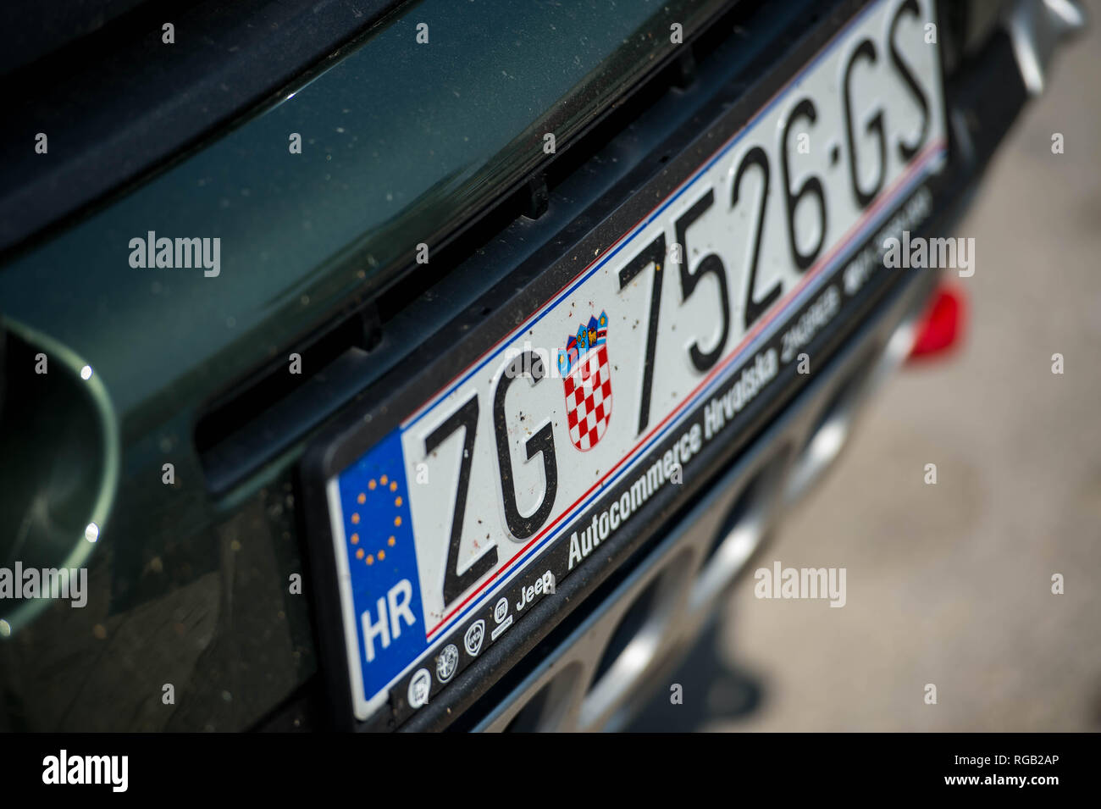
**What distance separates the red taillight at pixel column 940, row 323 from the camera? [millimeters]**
The depth is 1649mm.

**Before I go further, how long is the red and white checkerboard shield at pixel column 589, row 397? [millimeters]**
I'd guess 49mm.

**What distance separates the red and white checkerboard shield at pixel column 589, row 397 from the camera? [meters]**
0.964m.

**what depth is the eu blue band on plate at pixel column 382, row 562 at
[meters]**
Maybe 0.889m.

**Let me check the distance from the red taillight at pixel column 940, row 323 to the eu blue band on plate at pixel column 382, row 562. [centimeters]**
85.8cm

